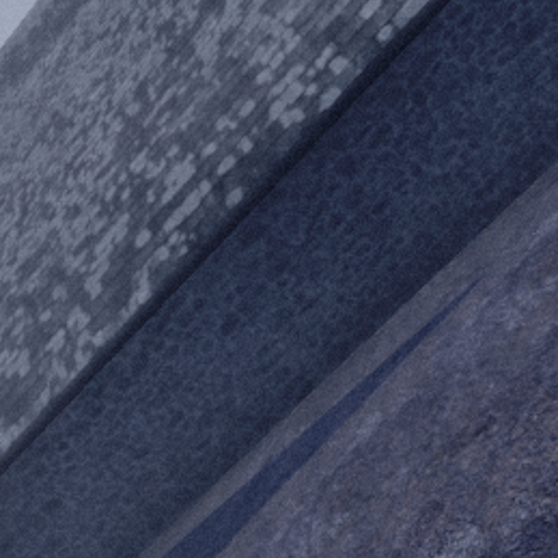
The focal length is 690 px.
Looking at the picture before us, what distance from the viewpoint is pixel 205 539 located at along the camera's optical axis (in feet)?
33.2

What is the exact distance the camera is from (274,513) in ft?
28.2

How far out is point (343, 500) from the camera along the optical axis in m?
7.18

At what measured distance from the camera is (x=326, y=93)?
9997 millimetres

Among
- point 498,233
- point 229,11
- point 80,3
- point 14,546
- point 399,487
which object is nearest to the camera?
point 399,487

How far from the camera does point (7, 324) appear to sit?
13.5 metres

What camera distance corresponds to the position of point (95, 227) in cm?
1264

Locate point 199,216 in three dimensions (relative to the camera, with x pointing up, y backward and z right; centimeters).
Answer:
(94, -1094, -114)

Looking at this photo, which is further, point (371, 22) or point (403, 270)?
point (403, 270)

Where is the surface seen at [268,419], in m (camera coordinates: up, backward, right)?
(-2.35, -11.61, -0.12)

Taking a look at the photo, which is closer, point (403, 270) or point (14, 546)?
point (403, 270)

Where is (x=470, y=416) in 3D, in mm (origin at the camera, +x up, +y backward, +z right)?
(-1292, -6211, 1809)

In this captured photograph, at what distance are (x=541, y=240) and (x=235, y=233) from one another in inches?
186

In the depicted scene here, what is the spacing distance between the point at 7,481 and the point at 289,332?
564 cm

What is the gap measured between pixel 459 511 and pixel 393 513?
39.2 inches

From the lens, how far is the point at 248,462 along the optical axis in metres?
11.3

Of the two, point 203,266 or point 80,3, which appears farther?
point 80,3

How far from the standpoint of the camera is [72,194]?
44.4 ft

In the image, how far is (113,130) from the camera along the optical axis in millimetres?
13307

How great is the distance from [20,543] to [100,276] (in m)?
5.08

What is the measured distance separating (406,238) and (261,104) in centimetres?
300

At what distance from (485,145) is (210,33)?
5.26m

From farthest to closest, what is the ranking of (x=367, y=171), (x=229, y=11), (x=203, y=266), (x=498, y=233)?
(x=229, y=11) → (x=203, y=266) → (x=367, y=171) → (x=498, y=233)
